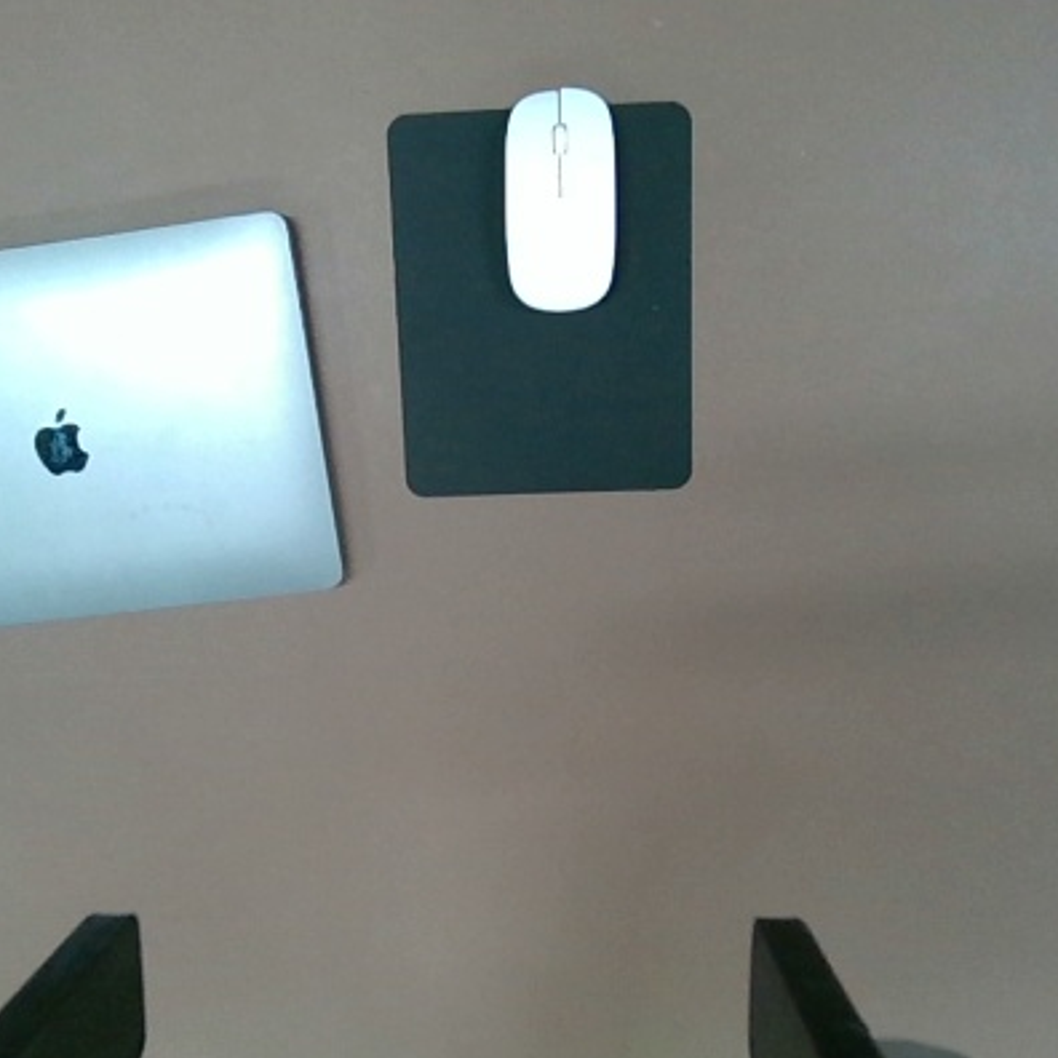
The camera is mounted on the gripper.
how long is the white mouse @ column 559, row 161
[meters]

0.113

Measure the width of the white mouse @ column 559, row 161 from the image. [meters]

0.058

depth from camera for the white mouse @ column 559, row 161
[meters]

0.543

